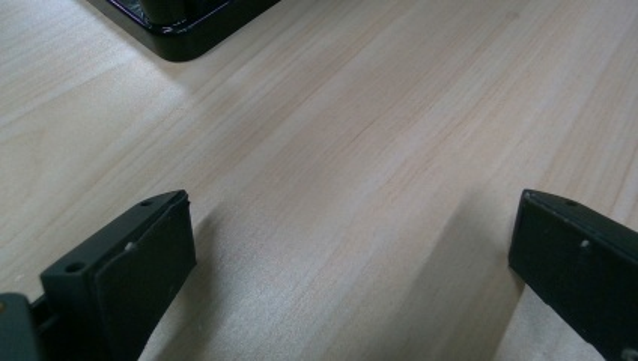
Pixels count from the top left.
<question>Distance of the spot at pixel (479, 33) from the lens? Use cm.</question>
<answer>I'd estimate 14.2 cm.</answer>
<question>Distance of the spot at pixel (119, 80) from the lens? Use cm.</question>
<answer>I'd estimate 12.8 cm.</answer>
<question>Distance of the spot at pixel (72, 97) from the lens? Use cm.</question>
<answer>I'd estimate 12.4 cm.</answer>
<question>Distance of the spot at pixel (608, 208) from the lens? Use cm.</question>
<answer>I'd estimate 10.7 cm.</answer>
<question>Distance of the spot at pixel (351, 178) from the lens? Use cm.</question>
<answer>I'd estimate 11.2 cm.</answer>
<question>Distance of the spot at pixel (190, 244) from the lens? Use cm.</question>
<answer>I'd estimate 8.3 cm.</answer>
